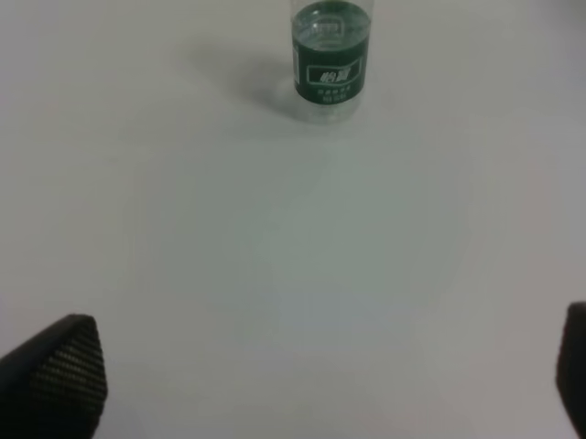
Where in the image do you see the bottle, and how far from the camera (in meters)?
(330, 59), 0.411 meters

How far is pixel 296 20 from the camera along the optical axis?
40.2cm

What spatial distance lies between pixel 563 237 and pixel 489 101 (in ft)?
0.476

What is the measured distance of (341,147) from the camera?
45.4 cm

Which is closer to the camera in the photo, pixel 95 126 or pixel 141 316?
pixel 141 316

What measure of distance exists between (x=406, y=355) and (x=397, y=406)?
3.3 centimetres

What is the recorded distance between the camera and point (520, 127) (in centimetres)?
46.5

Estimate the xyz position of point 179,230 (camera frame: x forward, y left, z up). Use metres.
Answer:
(0.402, 0.086, -0.006)

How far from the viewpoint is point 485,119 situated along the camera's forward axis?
1.547 feet

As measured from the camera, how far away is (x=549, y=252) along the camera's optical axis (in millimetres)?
392

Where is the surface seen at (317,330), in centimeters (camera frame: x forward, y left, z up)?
(35.4, -1.2, -6.9)

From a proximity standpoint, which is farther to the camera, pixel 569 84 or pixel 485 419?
pixel 569 84

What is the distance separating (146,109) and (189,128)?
4.7 cm

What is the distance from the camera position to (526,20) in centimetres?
56.0

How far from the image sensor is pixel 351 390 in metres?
0.330

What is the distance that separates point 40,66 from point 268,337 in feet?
1.152

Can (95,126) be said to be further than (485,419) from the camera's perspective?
Yes

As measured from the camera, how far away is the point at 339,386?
331 mm
